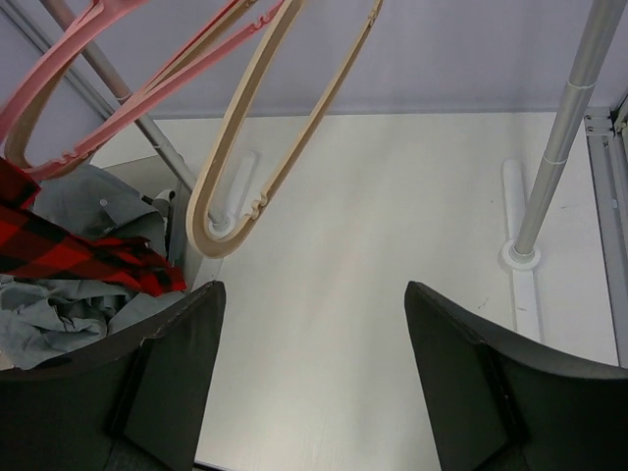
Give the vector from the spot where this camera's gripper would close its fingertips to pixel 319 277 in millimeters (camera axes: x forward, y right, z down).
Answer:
(528, 4, 46)

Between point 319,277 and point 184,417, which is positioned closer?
point 184,417

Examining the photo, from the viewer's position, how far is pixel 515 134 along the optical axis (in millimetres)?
731

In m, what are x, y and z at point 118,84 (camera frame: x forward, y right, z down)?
(0.454, -0.238, -0.185)

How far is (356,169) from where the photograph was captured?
774 mm

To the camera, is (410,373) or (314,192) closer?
(410,373)

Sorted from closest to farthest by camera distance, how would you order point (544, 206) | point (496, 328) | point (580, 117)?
point (496, 328) < point (580, 117) < point (544, 206)

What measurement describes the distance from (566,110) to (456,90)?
0.471 metres

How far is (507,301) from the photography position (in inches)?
23.14

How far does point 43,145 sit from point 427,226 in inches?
35.04

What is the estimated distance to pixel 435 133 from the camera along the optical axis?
2.538 ft

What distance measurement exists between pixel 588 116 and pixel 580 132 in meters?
0.052

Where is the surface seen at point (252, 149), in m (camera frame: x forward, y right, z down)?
(0.863, -0.147, -0.202)

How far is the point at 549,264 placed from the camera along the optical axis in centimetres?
60.1

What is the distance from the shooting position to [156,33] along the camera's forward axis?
78.3 cm

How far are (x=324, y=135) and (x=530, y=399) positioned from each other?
2.673ft

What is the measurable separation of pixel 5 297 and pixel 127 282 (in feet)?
0.522

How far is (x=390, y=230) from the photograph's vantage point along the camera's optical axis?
27.24 inches

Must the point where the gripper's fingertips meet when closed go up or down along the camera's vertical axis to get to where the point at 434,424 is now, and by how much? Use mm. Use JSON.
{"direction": "down", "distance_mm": 36}

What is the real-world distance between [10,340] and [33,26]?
0.707 metres

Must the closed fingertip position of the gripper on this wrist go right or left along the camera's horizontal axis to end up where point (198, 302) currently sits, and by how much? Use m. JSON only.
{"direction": "left", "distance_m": 0.035}

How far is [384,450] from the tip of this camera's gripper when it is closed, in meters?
0.477

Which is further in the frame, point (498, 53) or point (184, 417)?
point (498, 53)

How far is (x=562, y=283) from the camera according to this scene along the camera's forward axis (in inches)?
22.96

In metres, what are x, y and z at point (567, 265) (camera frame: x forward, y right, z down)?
(0.595, 0.390, 0.040)

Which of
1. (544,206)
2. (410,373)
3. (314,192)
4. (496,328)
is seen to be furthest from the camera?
(314,192)

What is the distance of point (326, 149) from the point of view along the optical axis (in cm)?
81.6
